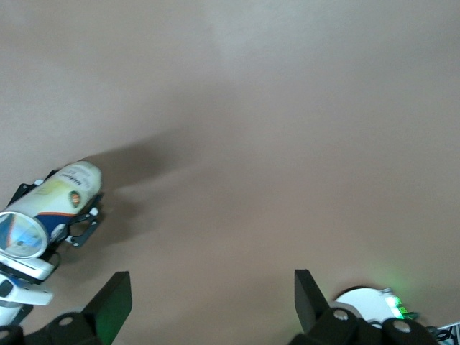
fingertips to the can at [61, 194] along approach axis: 0.261 m
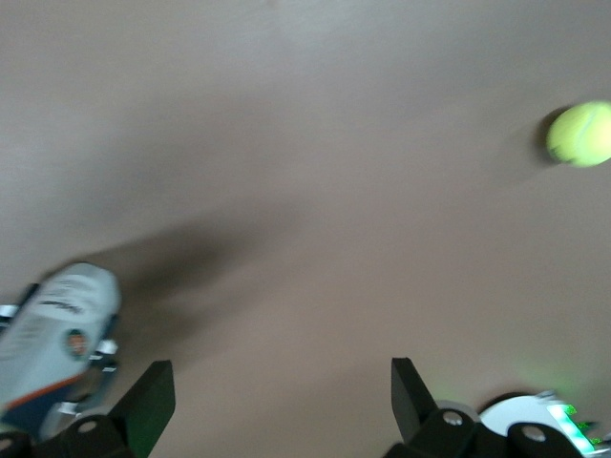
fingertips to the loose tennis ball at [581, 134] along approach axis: 0.234 m
